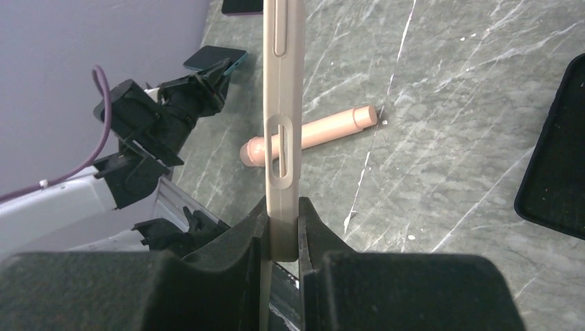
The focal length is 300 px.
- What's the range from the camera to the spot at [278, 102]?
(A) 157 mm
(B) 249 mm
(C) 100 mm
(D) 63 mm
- (C)
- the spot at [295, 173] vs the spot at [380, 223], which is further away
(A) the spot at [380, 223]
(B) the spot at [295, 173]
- (A)
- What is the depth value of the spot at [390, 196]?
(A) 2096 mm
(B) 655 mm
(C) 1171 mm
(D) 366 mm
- (D)
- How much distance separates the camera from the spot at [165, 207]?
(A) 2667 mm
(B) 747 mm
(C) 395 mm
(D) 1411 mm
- (B)
